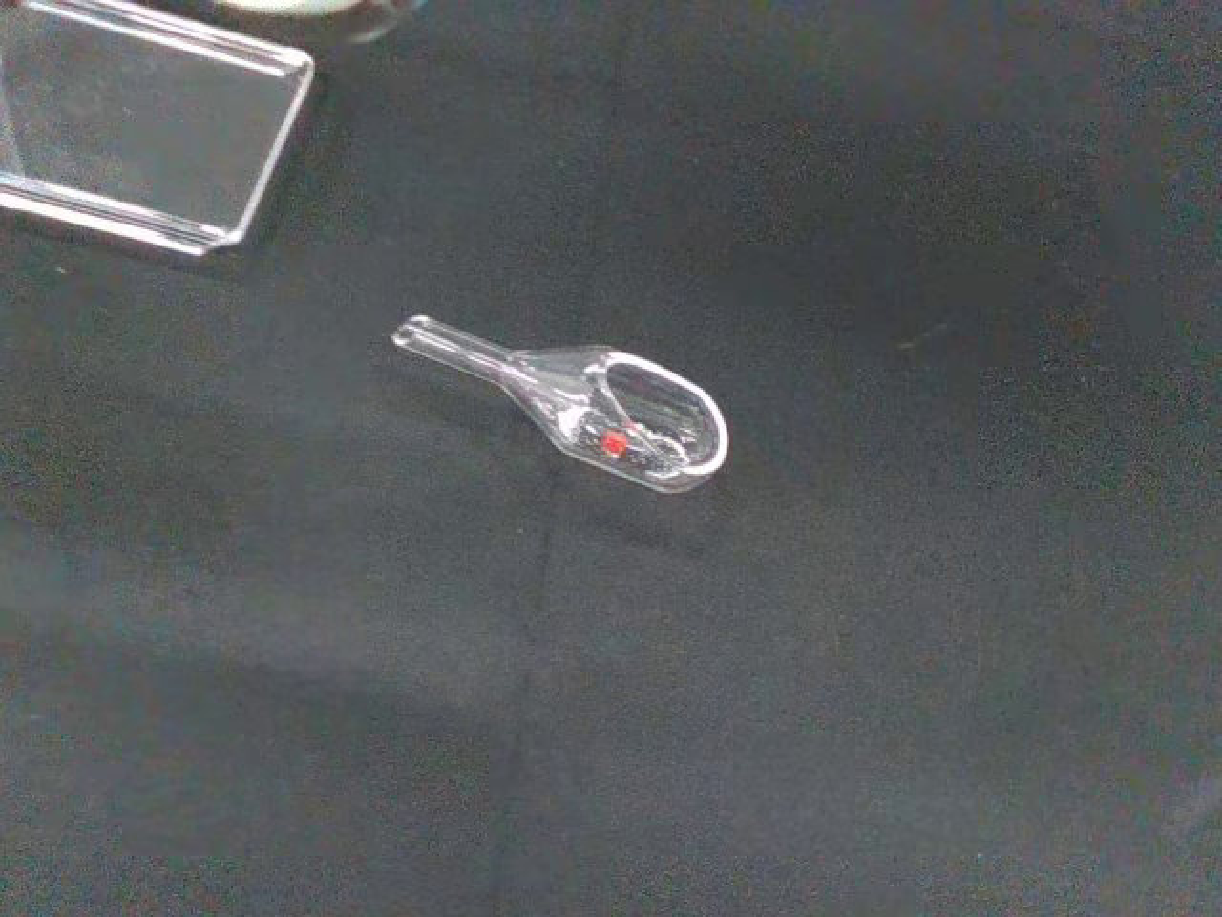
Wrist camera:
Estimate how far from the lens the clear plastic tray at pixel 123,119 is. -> About 39.3 cm.
